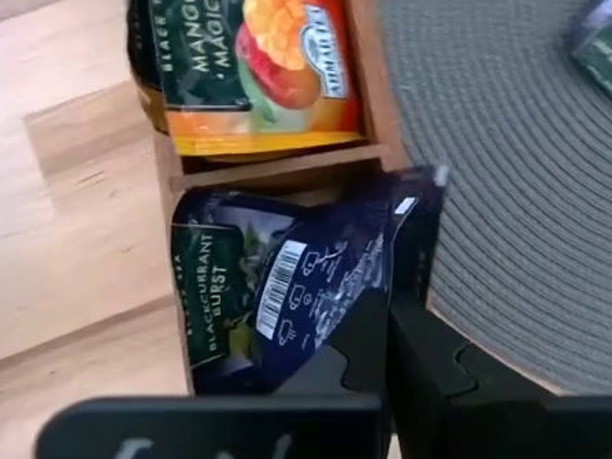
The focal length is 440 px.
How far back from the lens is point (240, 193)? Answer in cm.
Close to 14.5 cm.

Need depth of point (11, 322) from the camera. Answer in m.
Its depth is about 0.189 m.

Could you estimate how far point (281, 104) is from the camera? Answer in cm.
About 13.6 cm.

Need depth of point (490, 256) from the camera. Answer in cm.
18.7 cm from the camera.

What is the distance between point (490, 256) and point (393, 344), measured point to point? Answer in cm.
Around 12.3 cm, point to point.

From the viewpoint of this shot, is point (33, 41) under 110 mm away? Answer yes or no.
No

